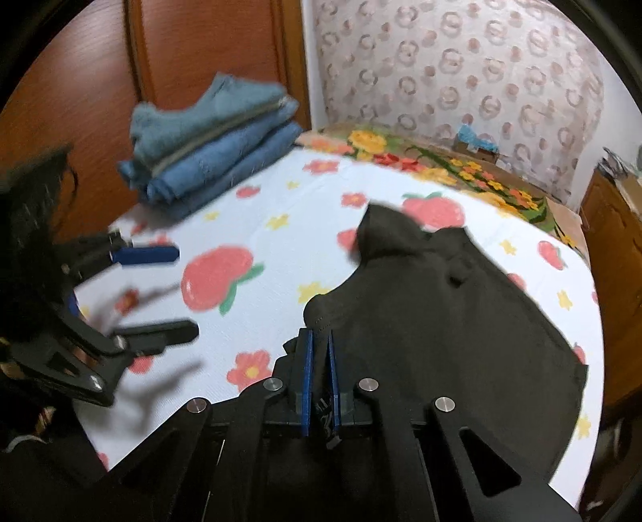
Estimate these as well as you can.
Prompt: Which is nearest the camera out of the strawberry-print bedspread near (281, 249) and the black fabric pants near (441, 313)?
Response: The black fabric pants

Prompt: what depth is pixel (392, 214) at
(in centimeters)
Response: Approx. 25.0 cm

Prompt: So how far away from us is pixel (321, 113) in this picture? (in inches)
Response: Approx. 77.5 in

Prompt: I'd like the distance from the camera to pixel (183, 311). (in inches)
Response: Approx. 8.5 in

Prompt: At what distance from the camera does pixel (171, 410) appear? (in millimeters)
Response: Approx. 154 mm

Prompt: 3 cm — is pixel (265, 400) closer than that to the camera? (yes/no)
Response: No

